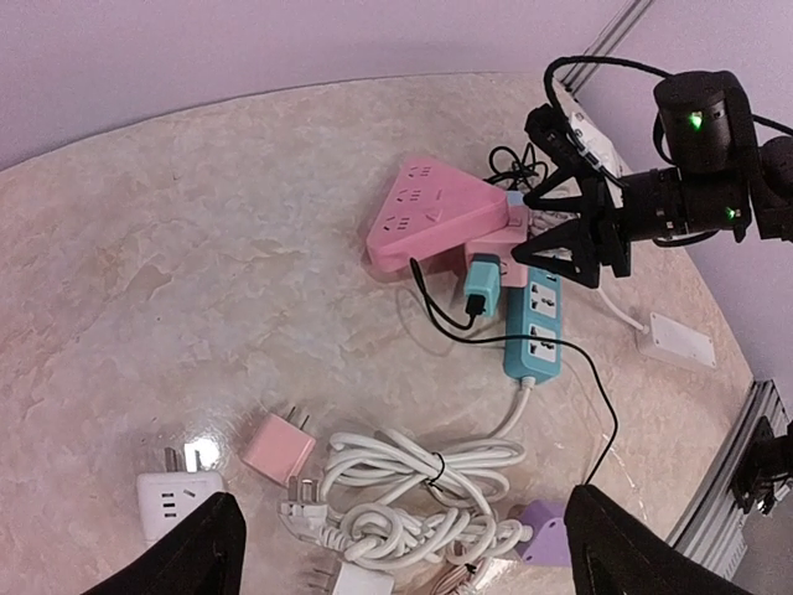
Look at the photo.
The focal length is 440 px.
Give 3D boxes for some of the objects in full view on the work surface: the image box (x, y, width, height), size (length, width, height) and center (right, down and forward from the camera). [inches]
- white coiled power cord: [280, 378, 254, 193], [8.8, 4.8, 2.8], [1.1, 5.8, 12.2] in

